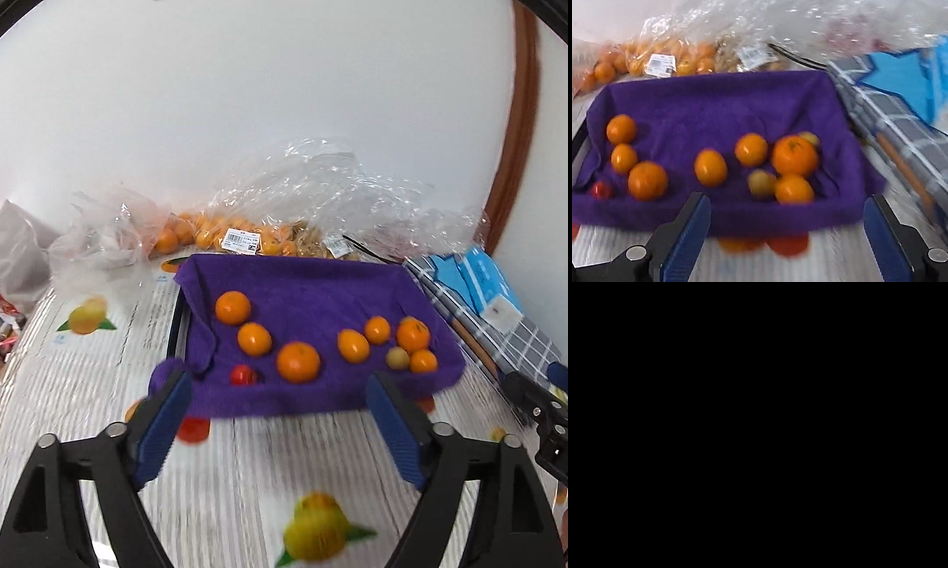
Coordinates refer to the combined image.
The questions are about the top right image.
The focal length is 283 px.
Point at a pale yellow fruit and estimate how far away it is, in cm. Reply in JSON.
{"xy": [761, 183], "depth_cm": 25.6}
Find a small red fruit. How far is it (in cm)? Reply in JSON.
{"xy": [603, 189], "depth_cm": 24.2}
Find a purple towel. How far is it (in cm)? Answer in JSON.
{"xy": [727, 97], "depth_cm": 38.1}
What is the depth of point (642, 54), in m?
0.44
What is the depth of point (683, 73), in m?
0.41
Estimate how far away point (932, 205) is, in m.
0.23
